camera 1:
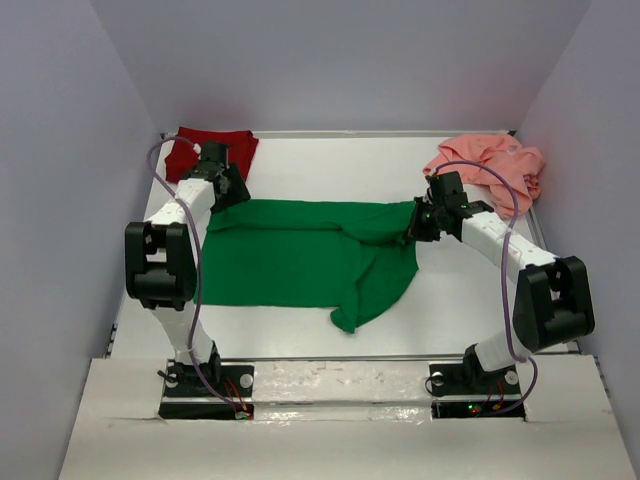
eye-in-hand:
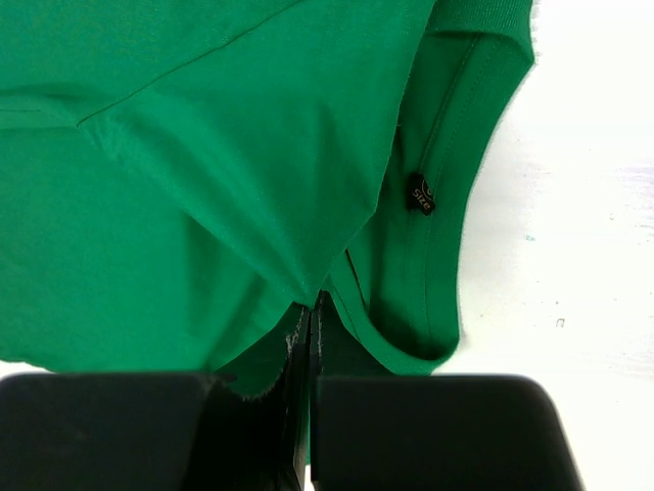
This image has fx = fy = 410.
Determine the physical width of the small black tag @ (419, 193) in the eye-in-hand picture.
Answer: 0.5 in
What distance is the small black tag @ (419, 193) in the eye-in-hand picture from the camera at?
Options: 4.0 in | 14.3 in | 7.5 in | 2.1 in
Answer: 7.5 in
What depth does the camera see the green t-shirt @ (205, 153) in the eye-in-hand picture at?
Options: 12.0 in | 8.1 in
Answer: 8.1 in
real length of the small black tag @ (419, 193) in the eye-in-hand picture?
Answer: 0.7 in
